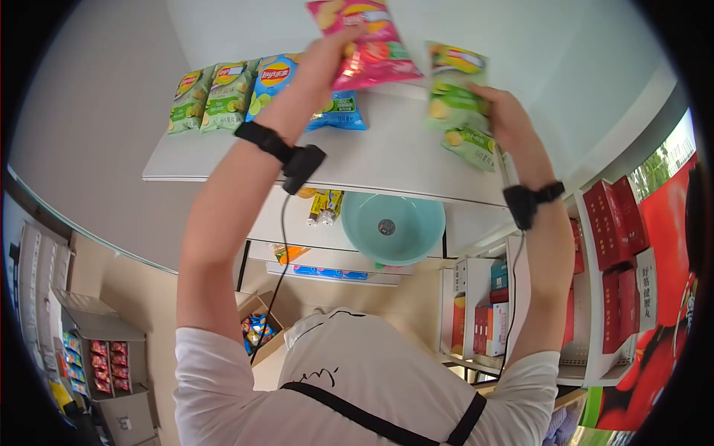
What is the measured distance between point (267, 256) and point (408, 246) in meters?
0.755

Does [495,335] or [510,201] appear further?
[495,335]

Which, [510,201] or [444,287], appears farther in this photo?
[444,287]

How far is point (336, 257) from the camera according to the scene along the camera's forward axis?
115.8cm

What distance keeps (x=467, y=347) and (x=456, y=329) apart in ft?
0.996

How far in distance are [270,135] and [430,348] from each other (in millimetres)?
1629

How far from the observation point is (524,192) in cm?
27.1

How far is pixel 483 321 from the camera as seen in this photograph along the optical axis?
3.191 feet

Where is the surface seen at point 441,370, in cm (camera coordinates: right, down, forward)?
(13.1, 22.8, 27.6)

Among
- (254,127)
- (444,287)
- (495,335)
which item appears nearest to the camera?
(254,127)

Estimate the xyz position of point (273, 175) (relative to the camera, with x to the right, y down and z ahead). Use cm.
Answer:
(-9.9, -5.5, 26.1)

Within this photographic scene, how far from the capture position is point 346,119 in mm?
414

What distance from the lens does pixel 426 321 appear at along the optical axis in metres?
1.385

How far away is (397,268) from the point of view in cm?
113.5

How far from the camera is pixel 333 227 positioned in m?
0.794

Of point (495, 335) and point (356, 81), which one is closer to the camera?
point (356, 81)

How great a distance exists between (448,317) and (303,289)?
1013mm

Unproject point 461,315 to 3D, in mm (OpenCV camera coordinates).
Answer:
(679, 610, 1271)

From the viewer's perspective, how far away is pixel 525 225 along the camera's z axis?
27.1 cm

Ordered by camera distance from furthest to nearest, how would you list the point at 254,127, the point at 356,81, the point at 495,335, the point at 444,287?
the point at 444,287 → the point at 495,335 → the point at 356,81 → the point at 254,127

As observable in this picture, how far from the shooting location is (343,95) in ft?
1.306

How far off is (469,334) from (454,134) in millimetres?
1088

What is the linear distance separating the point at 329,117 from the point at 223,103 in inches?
9.99
